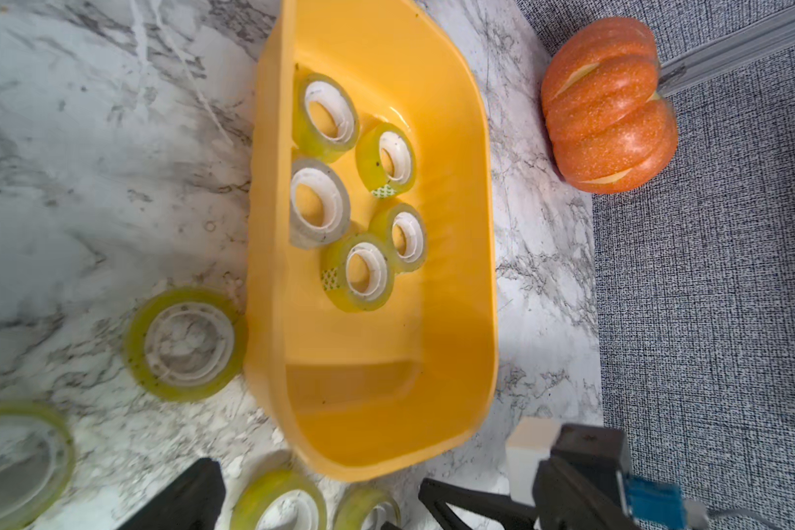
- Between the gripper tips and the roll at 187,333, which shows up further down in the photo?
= the gripper tips
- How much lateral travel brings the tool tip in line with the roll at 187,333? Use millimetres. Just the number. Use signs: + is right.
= -85
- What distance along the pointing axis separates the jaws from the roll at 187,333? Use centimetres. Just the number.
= 6.3
